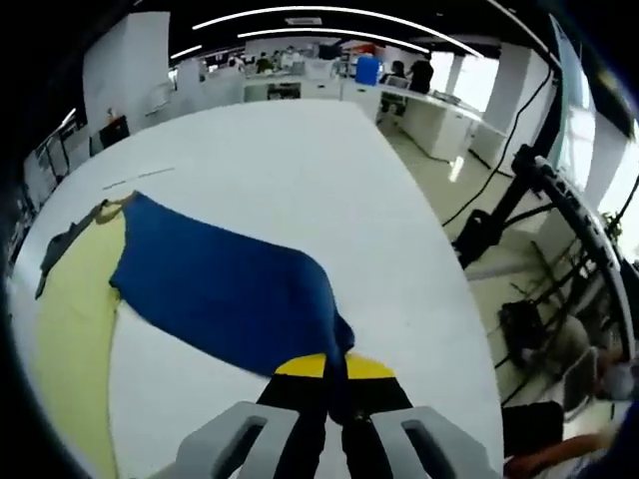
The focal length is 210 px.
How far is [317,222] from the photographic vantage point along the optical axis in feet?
0.781

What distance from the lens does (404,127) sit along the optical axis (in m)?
2.670

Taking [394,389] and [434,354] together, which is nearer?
[394,389]

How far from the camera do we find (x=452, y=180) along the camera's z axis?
2.002m

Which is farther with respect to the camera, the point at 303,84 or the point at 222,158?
the point at 303,84

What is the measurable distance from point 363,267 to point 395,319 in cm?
5.9

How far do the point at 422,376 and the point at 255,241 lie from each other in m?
0.197

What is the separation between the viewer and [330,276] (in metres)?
0.194

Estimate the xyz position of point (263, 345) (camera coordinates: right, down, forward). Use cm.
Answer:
(-5.1, 6.7, 14.4)

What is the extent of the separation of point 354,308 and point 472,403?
0.145 metres

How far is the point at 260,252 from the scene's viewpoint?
19.3 centimetres

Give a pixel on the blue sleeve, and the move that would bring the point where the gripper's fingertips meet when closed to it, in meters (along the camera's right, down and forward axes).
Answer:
(230, 284), offset (-0.101, -0.030, 0.045)

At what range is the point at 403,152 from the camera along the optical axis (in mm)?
2286

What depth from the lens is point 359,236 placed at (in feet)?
0.755

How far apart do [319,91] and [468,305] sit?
2.178m

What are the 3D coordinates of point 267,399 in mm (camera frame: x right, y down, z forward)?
(-24, 53, 63)

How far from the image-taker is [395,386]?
7.2cm

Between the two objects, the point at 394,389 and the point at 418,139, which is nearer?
the point at 394,389
